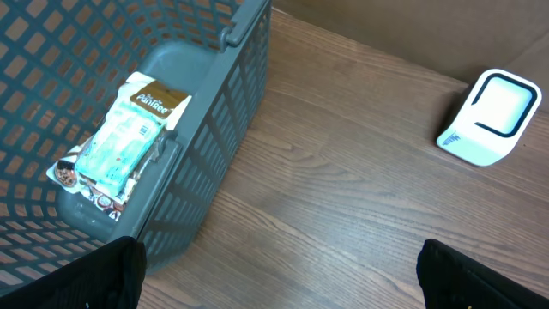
Where's the grey lattice basket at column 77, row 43 relative to you, gripper frame, all three ways?
A: right by 274 millimetres, up by 43 millimetres, forward by 340 millimetres B: right by 274 millimetres, down by 43 millimetres, forward by 340 millimetres C: left by 274 millimetres, up by 43 millimetres, forward by 340 millimetres D: left by 274 millimetres, down by 43 millimetres, forward by 340 millimetres
Answer: C
